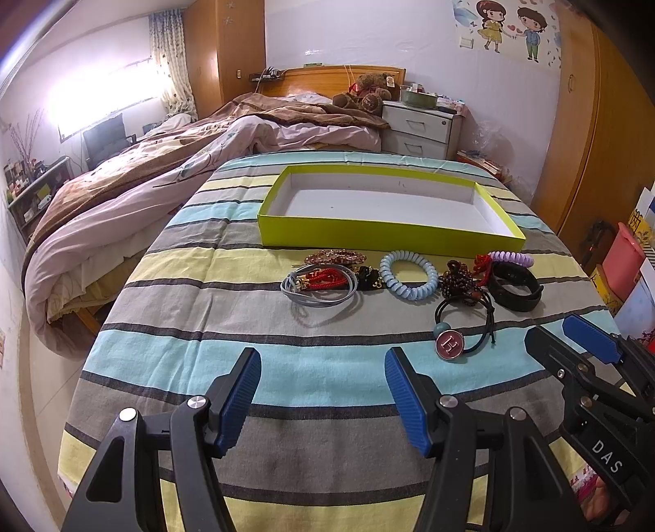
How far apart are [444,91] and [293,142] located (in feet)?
3.90

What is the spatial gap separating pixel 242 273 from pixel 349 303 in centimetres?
9.6

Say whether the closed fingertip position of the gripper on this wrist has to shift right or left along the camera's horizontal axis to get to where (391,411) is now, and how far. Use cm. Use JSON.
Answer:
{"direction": "right", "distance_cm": 3.9}

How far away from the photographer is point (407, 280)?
8.18 inches

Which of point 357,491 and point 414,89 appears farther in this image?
point 414,89

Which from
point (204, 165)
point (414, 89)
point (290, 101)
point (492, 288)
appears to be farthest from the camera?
point (290, 101)

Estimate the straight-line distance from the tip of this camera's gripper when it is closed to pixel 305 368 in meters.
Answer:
0.03

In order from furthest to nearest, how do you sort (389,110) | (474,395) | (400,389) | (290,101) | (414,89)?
(290,101) > (414,89) > (389,110) > (474,395) > (400,389)

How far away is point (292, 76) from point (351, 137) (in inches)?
53.50

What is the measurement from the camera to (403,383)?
90mm

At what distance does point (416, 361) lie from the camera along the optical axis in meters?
0.15

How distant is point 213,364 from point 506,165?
1.86 m

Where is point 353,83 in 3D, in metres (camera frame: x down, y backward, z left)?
(-1.451, -1.360, -0.207)

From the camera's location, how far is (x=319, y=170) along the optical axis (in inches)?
12.71

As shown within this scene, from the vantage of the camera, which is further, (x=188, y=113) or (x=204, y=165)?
(x=188, y=113)

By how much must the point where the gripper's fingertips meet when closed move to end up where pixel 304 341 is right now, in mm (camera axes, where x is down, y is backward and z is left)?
(2, -35, 14)

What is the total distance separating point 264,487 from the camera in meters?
0.10

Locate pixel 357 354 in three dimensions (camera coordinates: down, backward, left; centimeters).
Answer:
(4.4, -15.8, -2.1)

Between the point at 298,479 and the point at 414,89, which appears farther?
the point at 414,89

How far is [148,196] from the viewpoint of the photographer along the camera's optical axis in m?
0.49

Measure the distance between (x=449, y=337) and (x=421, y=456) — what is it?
79 millimetres

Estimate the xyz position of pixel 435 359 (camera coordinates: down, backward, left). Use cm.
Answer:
(4.9, -15.2, -7.4)

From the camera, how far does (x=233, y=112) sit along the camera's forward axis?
1.60 meters

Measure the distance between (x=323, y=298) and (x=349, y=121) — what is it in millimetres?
1234

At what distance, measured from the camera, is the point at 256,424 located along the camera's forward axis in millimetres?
123

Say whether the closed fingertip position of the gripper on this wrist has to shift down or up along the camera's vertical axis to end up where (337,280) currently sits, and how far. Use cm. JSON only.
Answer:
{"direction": "up", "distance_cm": 3.9}

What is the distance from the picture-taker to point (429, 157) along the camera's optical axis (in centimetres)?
115.6
